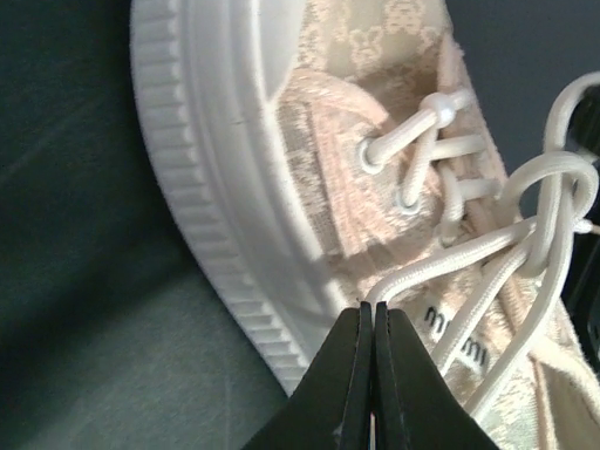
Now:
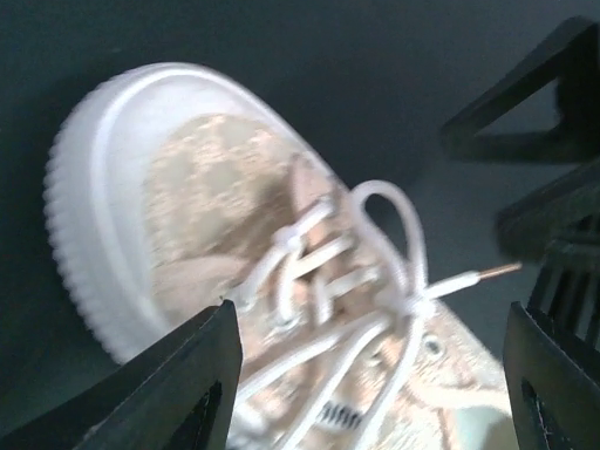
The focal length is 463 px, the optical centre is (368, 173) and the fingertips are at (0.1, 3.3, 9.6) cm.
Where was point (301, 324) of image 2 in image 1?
[423, 213]
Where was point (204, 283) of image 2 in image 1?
[343, 114]
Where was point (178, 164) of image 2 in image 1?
out of view
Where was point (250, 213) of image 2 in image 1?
[374, 71]
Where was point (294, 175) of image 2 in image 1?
[443, 47]
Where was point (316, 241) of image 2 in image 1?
[453, 130]
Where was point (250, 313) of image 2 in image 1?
[376, 176]
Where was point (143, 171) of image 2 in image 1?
out of view
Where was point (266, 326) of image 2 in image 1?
[390, 200]
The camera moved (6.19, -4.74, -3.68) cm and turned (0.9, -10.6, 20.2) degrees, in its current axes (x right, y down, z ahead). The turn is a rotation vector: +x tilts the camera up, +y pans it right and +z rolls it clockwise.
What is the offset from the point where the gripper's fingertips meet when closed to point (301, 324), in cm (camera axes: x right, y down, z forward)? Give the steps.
Match in image 1: (423, 213)
Lens distortion: small
Corrected for the turn = (423, 213) rotated by (-0.9, 10.6, -20.2) degrees = (524, 184)
Shift in x = 524 - 301 = 223 px
Pixels from centre = 524 - 368 = 156 px
Depth = (focal length × move right - pixels from centre × move ahead) / shift = (463 × 6.19 - 156 × (-3.68)) / 223 = (2865.97 - (-574.08)) / 223 = 3440.05 / 223 = 15.4 cm
Right of the camera = (x - centre x) × depth / focal length = (301 - 368) × 15.4 / 463 = -2.2 cm
Down from the camera = (y - centre y) × depth / focal length = (324 - 173) × 15.4 / 463 = 5.0 cm
From the fingertips = (right, down, depth) - fingertips = (-2.2, 5.0, 15.4) - (0.1, 3.3, 9.6) = (-2.3, 1.7, 5.8) cm
Between the fingers? no
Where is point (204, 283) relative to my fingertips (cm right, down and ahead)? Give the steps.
Match in image 1: (343, 114)
Lens distortion: small
Corrected for the turn = (343, 114) rotated by (-0.9, 10.6, -20.2) degrees = (410, 118)
Shift in x = 410 - 204 = 206 px
Pixels from centre = 410 - 368 = 42 px
Depth = (focal length × move right - pixels from centre × move ahead) / shift = (463 × 6.19 - 42 × (-3.68)) / 206 = (2865.97 - (-154.56)) / 206 = 3020.53 / 206 = 14.7 cm
Right of the camera = (x - centre x) × depth / focal length = (204 - 368) × 14.7 / 463 = -5.2 cm
Down from the camera = (y - centre y) × depth / focal length = (283 - 173) × 14.7 / 463 = 3.5 cm
From the fingertips = (right, down, depth) - fingertips = (-5.2, 3.5, 14.7) - (0.1, 3.3, 9.6) = (-5.3, 0.2, 5.1) cm
Between the fingers? no
